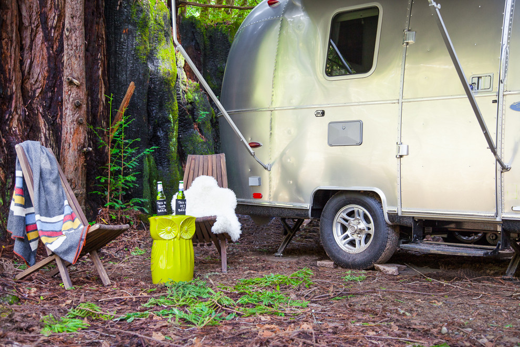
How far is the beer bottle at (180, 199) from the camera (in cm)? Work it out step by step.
Opposite edges: (181, 180), (180, 214)
Physical size ≈ 34.4 cm
Apparent size = √((181 - 180)² + (214 - 180)²) = 34 px
Focal length ≈ 480 px
Distance from the camera = focal length · physical size / apparent size = 480 · 34.4 / 34 = 485.6 cm
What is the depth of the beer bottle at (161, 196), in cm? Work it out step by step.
Opposite edges: (159, 181), (162, 215)
Physical size ≈ 33.5 cm
Apparent size = √((162 - 159)² + (215 - 181)²) = 34 px
Distance from the camera = focal length · physical size / apparent size = 480 · 33.5 / 34 = 472.9 cm
